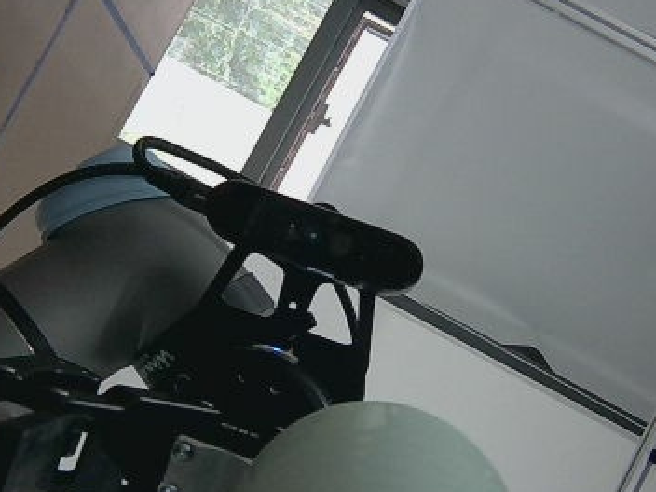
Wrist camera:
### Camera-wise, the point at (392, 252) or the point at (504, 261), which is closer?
The point at (392, 252).

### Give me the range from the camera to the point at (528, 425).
2.59 m.

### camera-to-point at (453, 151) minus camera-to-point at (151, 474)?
2.47 m.

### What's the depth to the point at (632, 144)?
2.72 m.

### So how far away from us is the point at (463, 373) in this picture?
2.60 m.

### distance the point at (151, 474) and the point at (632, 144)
2.69 m.

